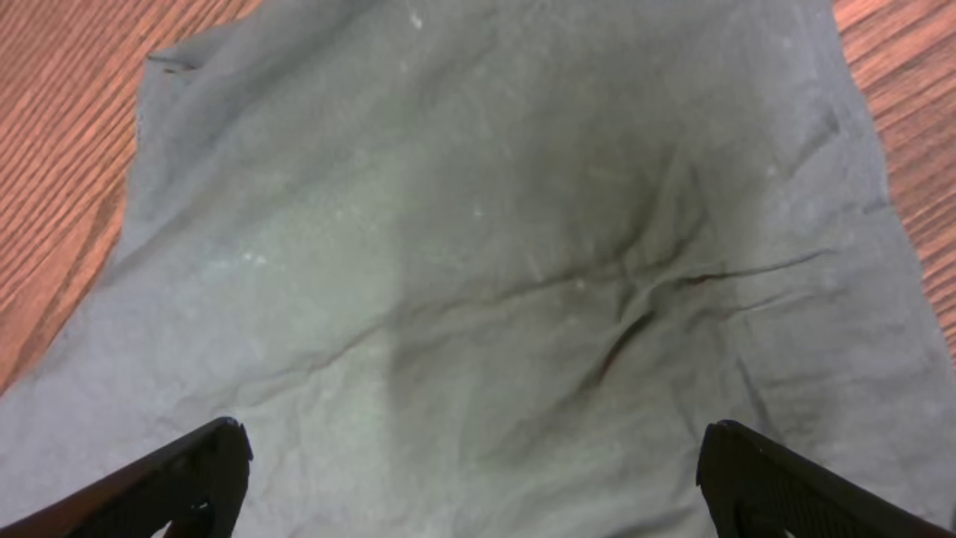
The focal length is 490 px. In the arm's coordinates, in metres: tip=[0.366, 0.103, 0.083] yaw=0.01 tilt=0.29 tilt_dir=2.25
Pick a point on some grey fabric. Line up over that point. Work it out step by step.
Grey fabric: pixel (513, 245)
Spot straight below the gripper: (519, 310)
Gap right in the picture ≈ -0.003 m
Gap up in the picture ≈ 0.024 m
Picture right, in the arm's axes = (cos(yaw), sin(yaw)) = (cos(0.01), sin(0.01)) = (1.000, 0.010)
Picture up, in the arm's axes = (-sin(yaw), cos(yaw)) = (-0.010, 1.000)
Move = gap right * picture right + gap up * picture up = -0.003 * (1.000, 0.010) + 0.024 * (-0.010, 1.000) = (-0.003, 0.024) m
Target = tip + move = (0.366, 0.103) + (-0.003, 0.024) = (0.363, 0.127) m
Distance to move = sqrt((-0.003)^2 + 0.024^2) = 0.024 m
Lined up already (within 0.02 m)? 0.024 >= 0.02, so no
